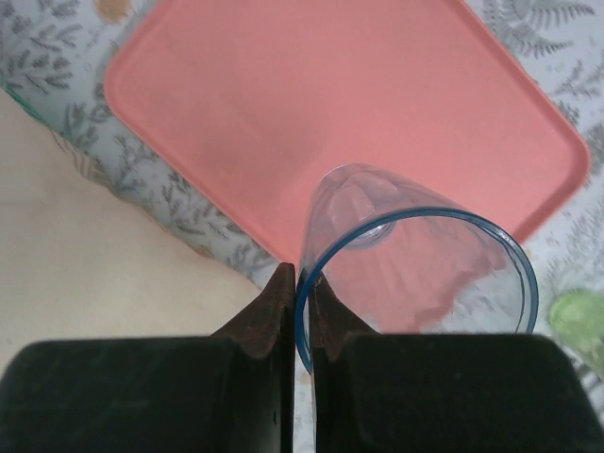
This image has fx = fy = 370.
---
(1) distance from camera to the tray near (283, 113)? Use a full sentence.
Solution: In this image, the depth of the tray near (283, 113) is roughly 0.328 meters.
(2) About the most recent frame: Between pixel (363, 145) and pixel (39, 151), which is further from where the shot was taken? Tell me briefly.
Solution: For pixel (39, 151) versus pixel (363, 145), the deeper object is pixel (363, 145).
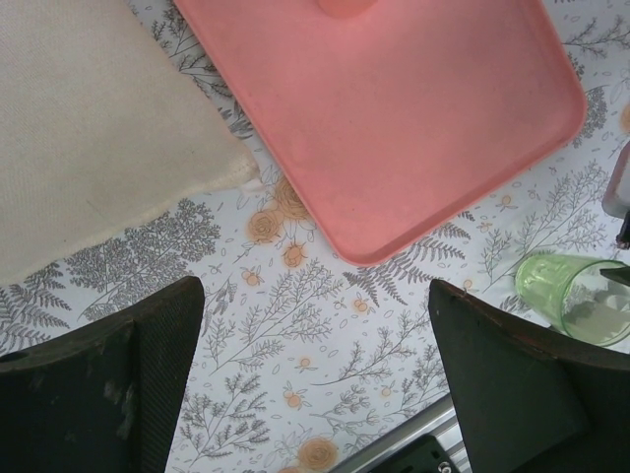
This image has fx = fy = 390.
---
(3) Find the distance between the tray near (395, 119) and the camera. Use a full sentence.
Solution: In camera coordinates, the tray near (395, 119) has a depth of 0.349 meters.
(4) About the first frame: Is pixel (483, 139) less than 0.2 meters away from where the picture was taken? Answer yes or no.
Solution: No
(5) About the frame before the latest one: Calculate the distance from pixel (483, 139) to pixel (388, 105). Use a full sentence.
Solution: The real-world distance between pixel (483, 139) and pixel (388, 105) is approximately 0.094 meters.
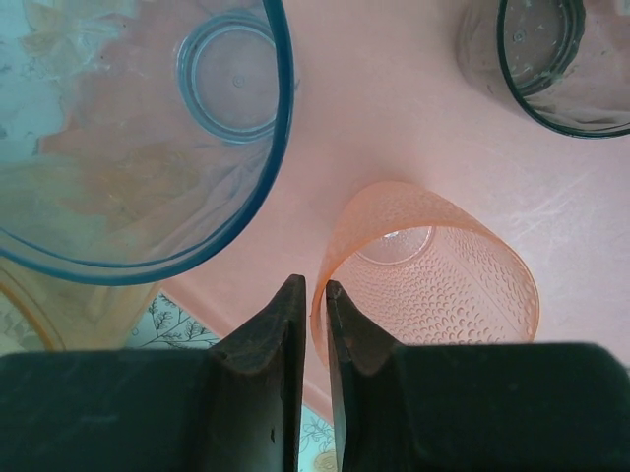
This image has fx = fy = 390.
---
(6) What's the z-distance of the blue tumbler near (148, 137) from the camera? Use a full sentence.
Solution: The distance from the camera to the blue tumbler near (148, 137) comes out to 0.208 meters.
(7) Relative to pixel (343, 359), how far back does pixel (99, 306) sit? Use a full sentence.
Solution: From the viewpoint, pixel (99, 306) is farther than pixel (343, 359) by approximately 0.041 meters.
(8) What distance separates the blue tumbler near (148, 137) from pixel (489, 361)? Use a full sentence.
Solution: The Euclidean distance from the blue tumbler near (148, 137) to pixel (489, 361) measures 0.214 meters.
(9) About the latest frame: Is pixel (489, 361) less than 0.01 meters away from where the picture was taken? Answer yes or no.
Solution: No
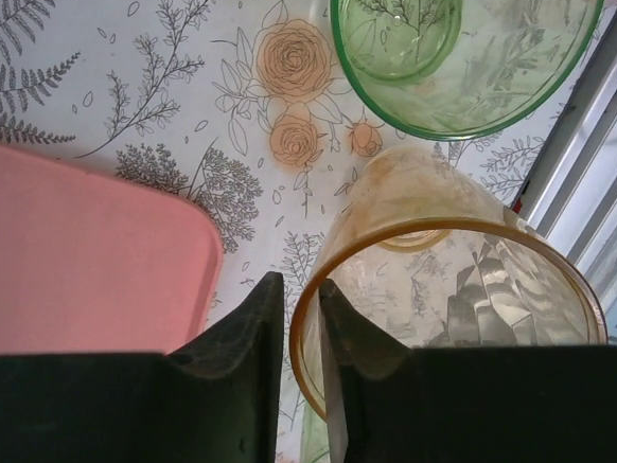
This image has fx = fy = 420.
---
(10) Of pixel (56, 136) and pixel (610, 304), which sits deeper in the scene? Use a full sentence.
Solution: Of pixel (56, 136) and pixel (610, 304), the one with the larger depth is pixel (610, 304).
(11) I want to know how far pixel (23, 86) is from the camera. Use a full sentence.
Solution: Seen from the camera, pixel (23, 86) lies at a depth of 0.207 meters.
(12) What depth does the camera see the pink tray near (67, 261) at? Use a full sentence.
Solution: The photo places the pink tray near (67, 261) at a depth of 0.244 meters.
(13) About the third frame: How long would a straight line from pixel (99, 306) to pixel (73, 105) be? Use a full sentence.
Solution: Measured in 3D, the distance from pixel (99, 306) to pixel (73, 105) is 0.146 meters.
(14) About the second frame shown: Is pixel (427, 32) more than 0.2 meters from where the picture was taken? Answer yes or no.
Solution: Yes
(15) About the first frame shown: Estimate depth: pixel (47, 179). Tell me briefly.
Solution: Measured from the camera, pixel (47, 179) is 0.241 meters away.
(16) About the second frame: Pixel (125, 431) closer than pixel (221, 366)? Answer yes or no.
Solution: Yes
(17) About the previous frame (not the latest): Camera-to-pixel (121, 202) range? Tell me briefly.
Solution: The camera is separated from pixel (121, 202) by 0.216 meters.
